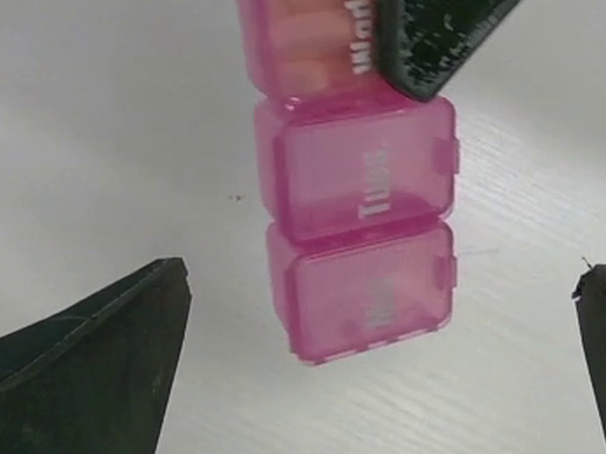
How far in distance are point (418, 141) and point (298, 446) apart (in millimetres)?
173

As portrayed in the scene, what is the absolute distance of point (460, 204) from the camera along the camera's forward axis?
281 mm

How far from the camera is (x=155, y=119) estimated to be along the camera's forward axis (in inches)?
10.79

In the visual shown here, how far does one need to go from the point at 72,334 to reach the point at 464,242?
0.203 meters

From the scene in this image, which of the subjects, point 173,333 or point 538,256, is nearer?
point 173,333

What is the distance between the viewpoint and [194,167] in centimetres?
27.4

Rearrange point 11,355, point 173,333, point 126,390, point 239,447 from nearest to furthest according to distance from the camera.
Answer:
point 11,355
point 126,390
point 173,333
point 239,447

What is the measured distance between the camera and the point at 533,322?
282 mm

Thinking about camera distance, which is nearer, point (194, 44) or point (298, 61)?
point (298, 61)

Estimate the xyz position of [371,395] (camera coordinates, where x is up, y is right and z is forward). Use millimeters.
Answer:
(-68, 28, 276)

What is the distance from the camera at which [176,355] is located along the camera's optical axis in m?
0.150

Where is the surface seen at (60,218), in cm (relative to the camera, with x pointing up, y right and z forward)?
(0.4, -9.2, 27.0)

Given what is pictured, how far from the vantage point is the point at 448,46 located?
0.125 m

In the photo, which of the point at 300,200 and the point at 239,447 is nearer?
the point at 300,200

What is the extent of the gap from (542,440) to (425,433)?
0.051 m

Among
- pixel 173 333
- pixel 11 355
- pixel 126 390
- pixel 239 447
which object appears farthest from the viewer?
pixel 239 447

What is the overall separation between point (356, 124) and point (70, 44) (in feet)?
0.597

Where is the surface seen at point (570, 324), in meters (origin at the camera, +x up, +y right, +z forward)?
(-0.042, 0.114, 0.283)

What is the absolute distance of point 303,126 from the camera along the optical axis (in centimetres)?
12.8

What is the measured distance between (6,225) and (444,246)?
187 mm

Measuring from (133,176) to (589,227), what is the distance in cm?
19.2

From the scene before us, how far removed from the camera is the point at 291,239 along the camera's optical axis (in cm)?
14.0

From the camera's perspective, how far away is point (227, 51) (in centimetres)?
27.7
